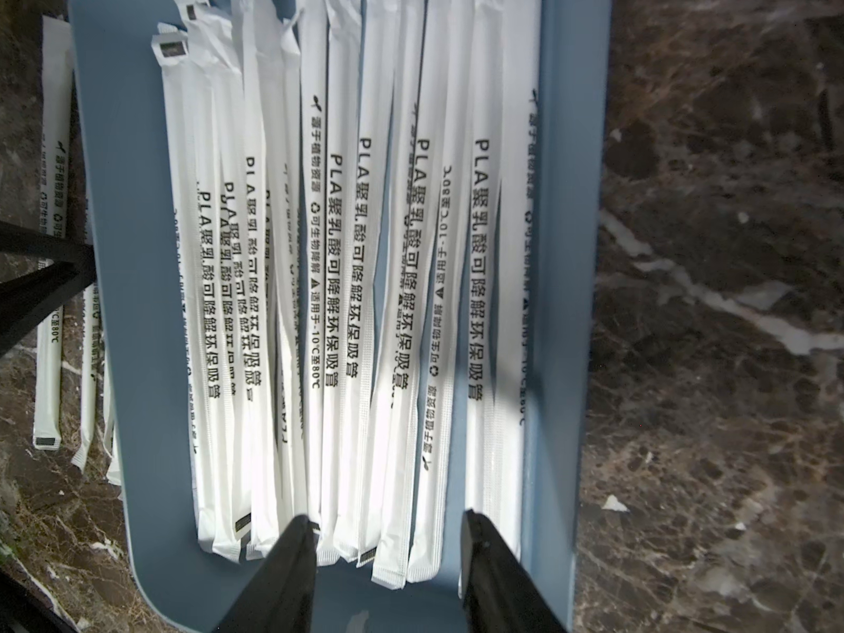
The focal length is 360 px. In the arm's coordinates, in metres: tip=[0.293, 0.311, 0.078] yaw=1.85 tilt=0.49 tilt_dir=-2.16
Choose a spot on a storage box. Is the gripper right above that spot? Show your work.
Storage box: at (191, 583)
Where the gripper would land: (429, 445)
Error right in the image ≈ -0.115 m
Error up in the image ≈ -0.078 m
Image right, in the arm's axes = (cos(yaw), sin(yaw)) = (cos(1.85), sin(1.85)) = (-0.276, 0.961)
Image up, in the arm's axes = (-sin(yaw), cos(yaw)) = (-0.961, -0.276)
Move = error right × image right + error up × image up = -0.115 × (-0.276, 0.961) + (-0.078) × (-0.961, -0.276) = (0.107, -0.089) m
Target = tip + move = (0.293, 0.311) + (0.107, -0.089) = (0.400, 0.222) m
Length of the move = √(0.107² + (-0.089)²) = 0.139 m
Lined up (within 0.02 m)? 0.139 ≥ 0.02, so no
